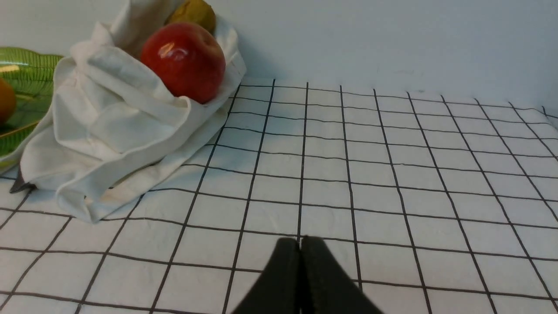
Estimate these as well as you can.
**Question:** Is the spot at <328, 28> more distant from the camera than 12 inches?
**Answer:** yes

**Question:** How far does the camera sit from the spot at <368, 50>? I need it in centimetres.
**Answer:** 55.6 centimetres

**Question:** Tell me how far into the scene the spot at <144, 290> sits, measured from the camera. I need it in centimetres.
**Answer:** 28.7 centimetres

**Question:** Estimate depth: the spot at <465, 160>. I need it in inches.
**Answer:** 18.4 inches

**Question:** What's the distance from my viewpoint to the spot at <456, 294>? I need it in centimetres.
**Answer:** 31.4 centimetres

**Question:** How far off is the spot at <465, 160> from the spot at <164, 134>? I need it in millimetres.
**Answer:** 343 millimetres

